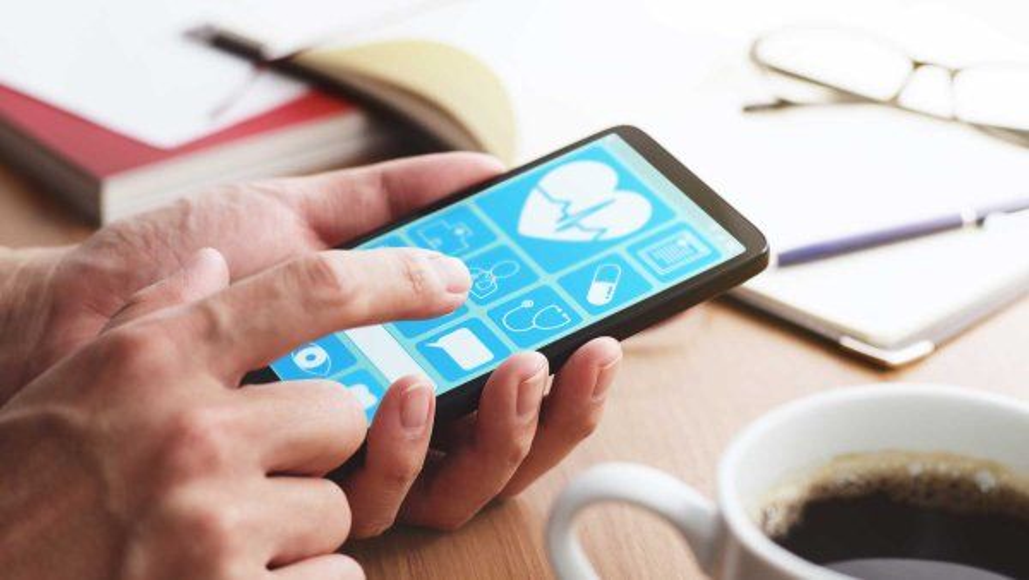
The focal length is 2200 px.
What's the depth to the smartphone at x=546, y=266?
About 21.6 inches

